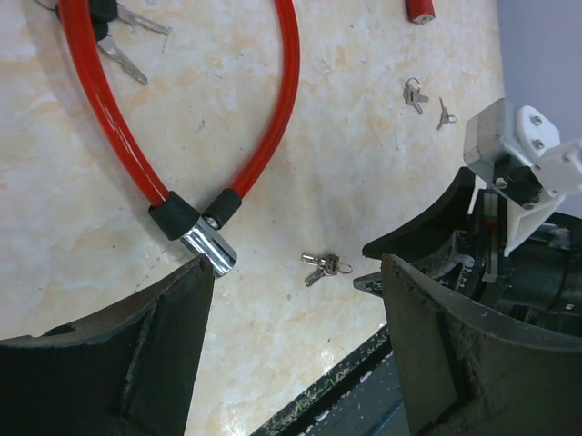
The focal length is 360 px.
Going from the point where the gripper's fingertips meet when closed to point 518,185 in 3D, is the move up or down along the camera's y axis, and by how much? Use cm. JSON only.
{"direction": "up", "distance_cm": 3.6}

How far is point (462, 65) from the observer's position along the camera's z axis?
0.501 meters

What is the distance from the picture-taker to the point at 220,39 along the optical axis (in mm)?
248

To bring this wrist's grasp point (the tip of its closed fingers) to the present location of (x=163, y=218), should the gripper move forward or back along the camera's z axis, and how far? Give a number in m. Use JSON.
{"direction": "forward", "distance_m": 0.055}

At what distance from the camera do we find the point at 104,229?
0.659ft

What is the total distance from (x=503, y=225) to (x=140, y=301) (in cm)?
20.2

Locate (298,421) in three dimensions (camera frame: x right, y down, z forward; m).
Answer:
(0.003, 0.175, 0.304)

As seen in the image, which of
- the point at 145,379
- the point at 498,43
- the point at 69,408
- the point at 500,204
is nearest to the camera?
the point at 69,408

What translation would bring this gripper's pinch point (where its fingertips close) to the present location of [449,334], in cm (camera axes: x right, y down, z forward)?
(3.5, 0.8, -6.7)

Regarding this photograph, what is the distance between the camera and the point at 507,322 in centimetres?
8.0

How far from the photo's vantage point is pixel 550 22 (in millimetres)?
576

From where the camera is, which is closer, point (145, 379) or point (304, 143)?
point (145, 379)

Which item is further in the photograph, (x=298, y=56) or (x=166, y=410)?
(x=298, y=56)

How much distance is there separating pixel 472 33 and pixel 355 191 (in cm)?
36.8

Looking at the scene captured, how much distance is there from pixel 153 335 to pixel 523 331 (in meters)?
0.084

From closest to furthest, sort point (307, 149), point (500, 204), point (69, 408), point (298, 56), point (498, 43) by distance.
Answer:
1. point (69, 408)
2. point (500, 204)
3. point (298, 56)
4. point (307, 149)
5. point (498, 43)

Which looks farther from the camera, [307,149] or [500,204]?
[307,149]

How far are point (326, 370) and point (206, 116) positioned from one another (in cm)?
24.0

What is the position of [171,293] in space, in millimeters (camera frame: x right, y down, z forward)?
(-36, 22, 102)

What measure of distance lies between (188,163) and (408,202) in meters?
0.268

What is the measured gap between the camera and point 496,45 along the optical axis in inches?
22.96

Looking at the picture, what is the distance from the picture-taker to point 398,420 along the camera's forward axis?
39.1cm

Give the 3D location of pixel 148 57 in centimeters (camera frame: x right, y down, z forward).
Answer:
(-9.0, -9.9, 21.6)

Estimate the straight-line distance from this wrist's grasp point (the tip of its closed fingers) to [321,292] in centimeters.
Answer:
17.7

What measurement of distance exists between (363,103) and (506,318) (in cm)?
30.5

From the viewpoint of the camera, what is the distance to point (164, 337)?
95mm

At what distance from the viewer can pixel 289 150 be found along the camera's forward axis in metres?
0.291
